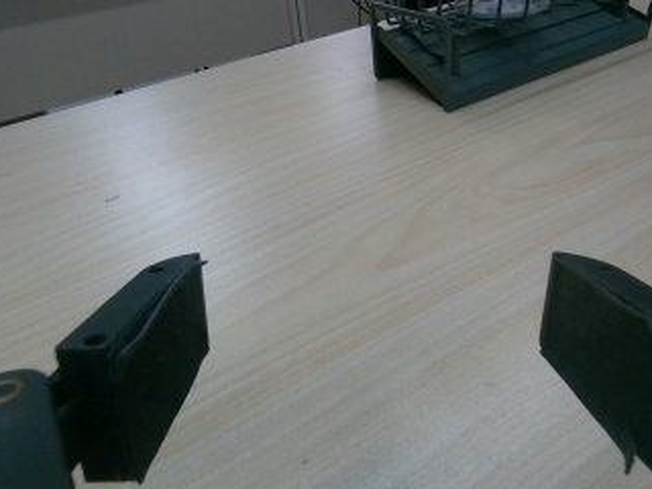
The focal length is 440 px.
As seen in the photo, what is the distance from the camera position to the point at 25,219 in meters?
0.278

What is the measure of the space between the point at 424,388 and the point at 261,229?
126mm

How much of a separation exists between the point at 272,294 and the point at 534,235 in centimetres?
13.0

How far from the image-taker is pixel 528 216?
0.225 m

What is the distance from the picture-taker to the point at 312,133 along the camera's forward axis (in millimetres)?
327

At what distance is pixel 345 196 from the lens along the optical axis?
0.258 m

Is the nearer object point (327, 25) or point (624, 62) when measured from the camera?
point (624, 62)

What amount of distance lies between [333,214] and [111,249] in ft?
0.401

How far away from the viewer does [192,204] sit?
0.269 metres

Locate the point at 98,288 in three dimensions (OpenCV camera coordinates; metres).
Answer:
(-0.111, 0.021, 0.219)

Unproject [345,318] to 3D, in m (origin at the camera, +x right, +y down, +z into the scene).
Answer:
(0.008, 0.031, 0.186)

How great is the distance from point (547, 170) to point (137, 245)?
0.778 feet

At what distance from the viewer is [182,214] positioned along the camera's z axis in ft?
0.860

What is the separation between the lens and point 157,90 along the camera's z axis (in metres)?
0.442

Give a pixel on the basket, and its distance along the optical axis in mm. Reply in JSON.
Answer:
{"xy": [510, 41], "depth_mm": 354}

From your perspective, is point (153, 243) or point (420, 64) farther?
point (420, 64)

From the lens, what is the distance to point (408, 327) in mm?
179

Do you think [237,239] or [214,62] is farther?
[214,62]
